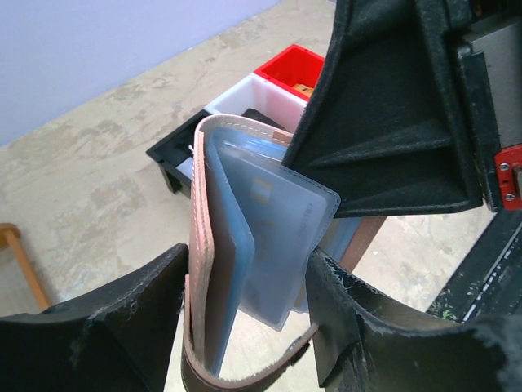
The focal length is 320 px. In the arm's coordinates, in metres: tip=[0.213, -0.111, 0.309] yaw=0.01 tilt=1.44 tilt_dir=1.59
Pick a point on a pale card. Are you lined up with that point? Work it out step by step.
Pale card: pixel (263, 195)
Going straight down, the gripper lands at: (247, 252)
Offset right in the image ≈ 0.008 m
Offset up in the image ≈ 0.010 m
Image right, in the arm's axes = (cos(yaw), sin(yaw)) = (cos(0.01), sin(0.01)) = (1.000, 0.010)
Image up, in the arm's axes = (-sin(yaw), cos(yaw)) = (-0.010, 1.000)
Move = offset right · image right + offset up · image up = 0.008 · (1.000, 0.010) + 0.010 · (-0.010, 1.000) = (0.008, 0.010) m
Goal = tip + move = (0.213, -0.111) + (0.008, 0.010) = (0.221, -0.101) m
Length of the move = √(0.008² + 0.010²) = 0.013 m
Lined up (within 0.02 m)? 0.013 < 0.02, so yes
